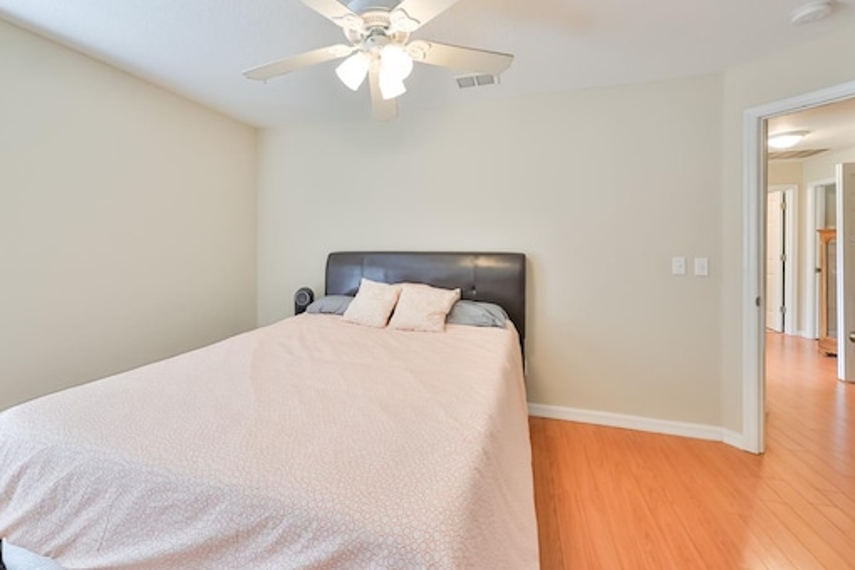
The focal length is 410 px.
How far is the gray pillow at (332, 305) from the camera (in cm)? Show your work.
Endpoints: (305, 310), (353, 296)
Real size ≈ 37.6 cm
Size in the image = √((353 − 305)² + (310 − 296)²) = 50 px
Depth = focal length × real size ÷ size in the image = 410 × 37.6 ÷ 50 = 308.3 cm
